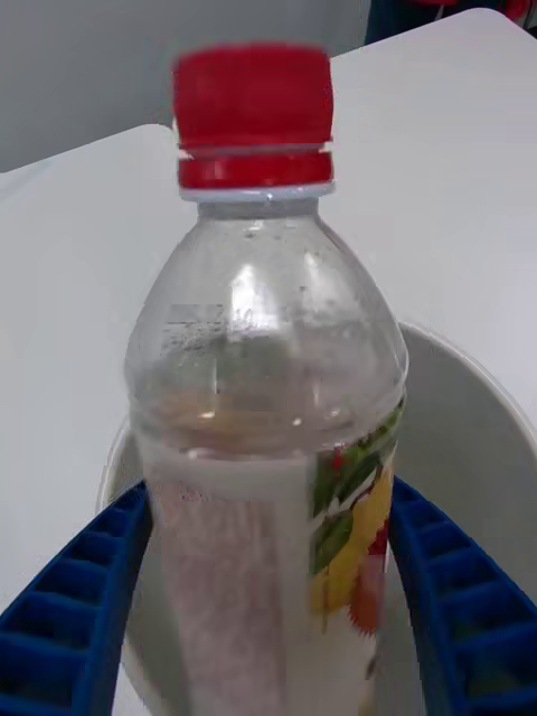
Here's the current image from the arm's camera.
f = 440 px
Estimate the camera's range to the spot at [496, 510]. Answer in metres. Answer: 0.239 m
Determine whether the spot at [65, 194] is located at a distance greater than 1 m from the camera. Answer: no
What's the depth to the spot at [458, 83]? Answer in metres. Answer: 0.644 m
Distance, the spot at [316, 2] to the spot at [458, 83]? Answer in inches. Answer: 27.2 in
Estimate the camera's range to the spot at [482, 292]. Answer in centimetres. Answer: 49.7 cm
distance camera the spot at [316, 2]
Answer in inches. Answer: 43.3 in
